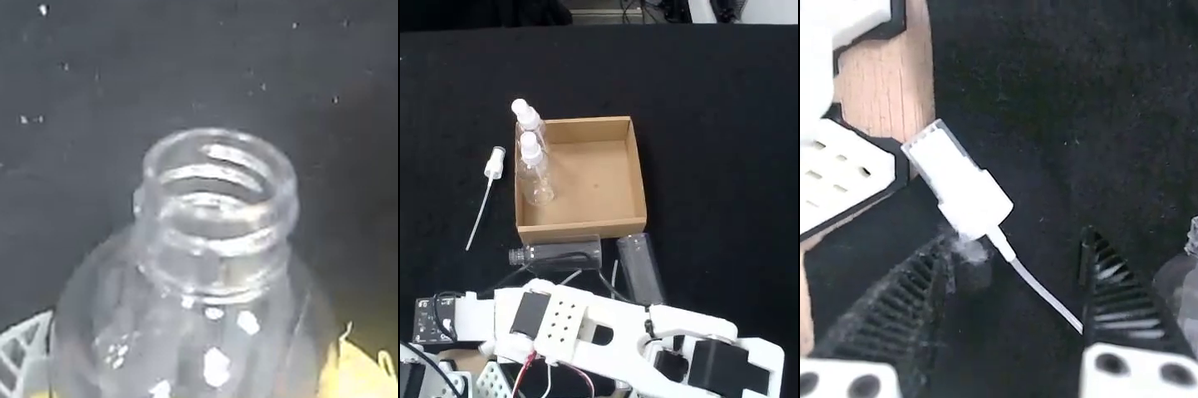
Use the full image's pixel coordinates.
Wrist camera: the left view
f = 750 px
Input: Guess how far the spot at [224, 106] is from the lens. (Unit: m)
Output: ~0.151 m
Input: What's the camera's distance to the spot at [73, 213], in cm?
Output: ~15.8 cm
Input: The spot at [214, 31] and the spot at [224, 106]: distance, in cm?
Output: ~1.5 cm
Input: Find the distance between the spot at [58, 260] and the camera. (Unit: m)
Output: ~0.162 m
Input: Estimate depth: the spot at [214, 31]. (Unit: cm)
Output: ~14.5 cm
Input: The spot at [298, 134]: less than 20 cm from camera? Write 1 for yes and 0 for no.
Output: 1
